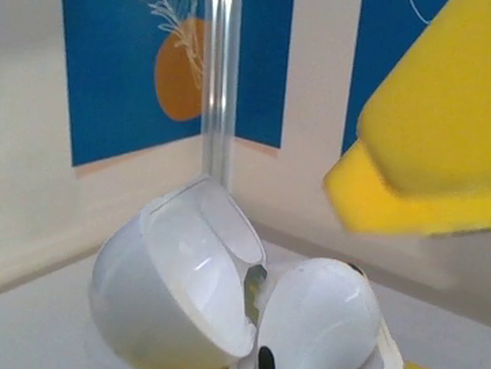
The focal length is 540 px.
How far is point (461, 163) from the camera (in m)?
0.07
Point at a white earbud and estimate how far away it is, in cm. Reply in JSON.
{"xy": [319, 323], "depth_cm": 6.3}
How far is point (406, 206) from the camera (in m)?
0.12
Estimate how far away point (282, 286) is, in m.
0.07
